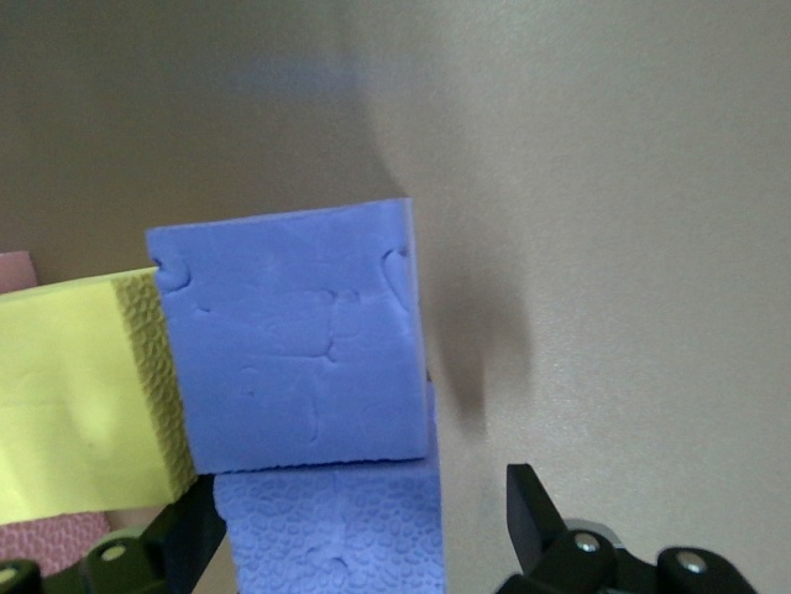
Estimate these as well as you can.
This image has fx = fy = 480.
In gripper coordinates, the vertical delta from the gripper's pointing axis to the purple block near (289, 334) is 0.058 metres up.
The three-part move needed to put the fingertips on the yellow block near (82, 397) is 0.066 metres left, 0.041 metres up and 0.044 metres back.
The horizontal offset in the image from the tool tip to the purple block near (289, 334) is 0.014 metres left.
